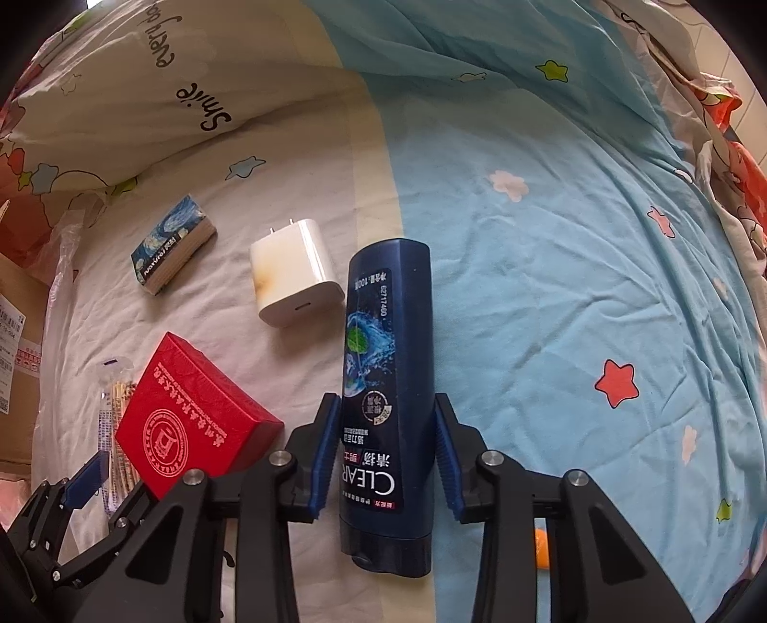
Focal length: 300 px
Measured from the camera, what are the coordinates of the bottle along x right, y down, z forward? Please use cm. (0.2, 2.4, 9.9)
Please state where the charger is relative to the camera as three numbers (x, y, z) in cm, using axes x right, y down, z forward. (-4.1, -2.5, 13.0)
